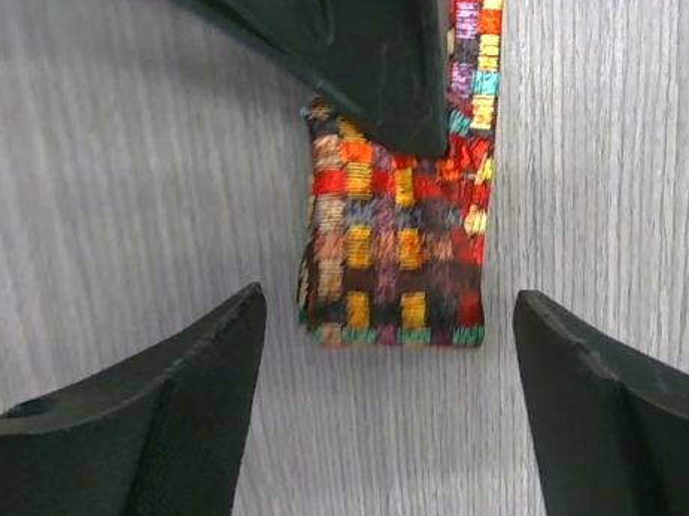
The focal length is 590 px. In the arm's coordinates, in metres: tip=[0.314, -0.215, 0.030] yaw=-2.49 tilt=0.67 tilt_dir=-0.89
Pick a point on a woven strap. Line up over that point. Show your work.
Woven strap: at (392, 263)
Going straight down, the gripper lands at: (395, 300)
Offset right in the image ≈ -0.001 m
Offset up in the image ≈ 0.011 m
Image right, in the arm's axes = (cos(yaw), sin(yaw)) = (cos(-2.49), sin(-2.49)) = (-0.795, -0.606)
Image up, in the arm's axes = (-sin(yaw), cos(yaw)) = (0.606, -0.795)
Move = offset right × image right + offset up × image up = -0.001 × (-0.795, -0.606) + 0.011 × (0.606, -0.795) = (0.007, -0.008) m
Goal = tip + move = (0.314, -0.215) + (0.007, -0.008) = (0.321, -0.223) m
Length of the move = √(0.007² + (-0.008)²) = 0.011 m
Lined up before the move (within 0.02 m)? 0.011 < 0.02, so yes
